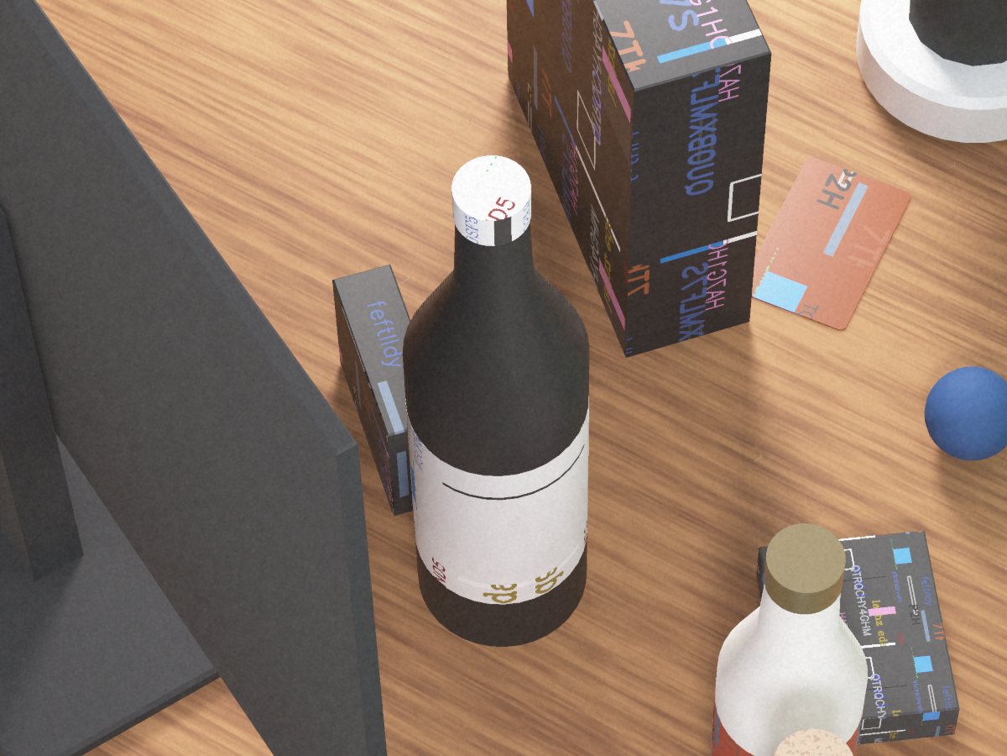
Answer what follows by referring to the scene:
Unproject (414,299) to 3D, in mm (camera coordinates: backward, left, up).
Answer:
(-1701, 42, 37)

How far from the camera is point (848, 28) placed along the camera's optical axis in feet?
5.845

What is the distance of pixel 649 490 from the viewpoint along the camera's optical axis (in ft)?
5.395

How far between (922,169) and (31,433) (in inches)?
18.59

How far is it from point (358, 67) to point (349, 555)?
63.9 centimetres

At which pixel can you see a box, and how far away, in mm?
[377, 371], 1596 mm

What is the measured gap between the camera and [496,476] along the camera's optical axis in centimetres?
147.6

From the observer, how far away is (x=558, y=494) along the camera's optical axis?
1507mm

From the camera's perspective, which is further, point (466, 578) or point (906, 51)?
point (906, 51)

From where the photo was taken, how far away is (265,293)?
5.590ft

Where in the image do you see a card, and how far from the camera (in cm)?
[826,243], 171.4 cm

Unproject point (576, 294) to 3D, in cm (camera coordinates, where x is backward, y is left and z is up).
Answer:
(-170.1, -3.5, 3.9)

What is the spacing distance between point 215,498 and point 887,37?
55.5cm

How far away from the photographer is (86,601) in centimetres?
160.7

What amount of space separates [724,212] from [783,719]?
0.279 metres

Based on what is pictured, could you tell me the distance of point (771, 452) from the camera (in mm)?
1654

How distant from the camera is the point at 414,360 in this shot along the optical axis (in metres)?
1.453

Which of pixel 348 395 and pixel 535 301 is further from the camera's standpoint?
pixel 348 395

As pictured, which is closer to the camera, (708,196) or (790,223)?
(708,196)
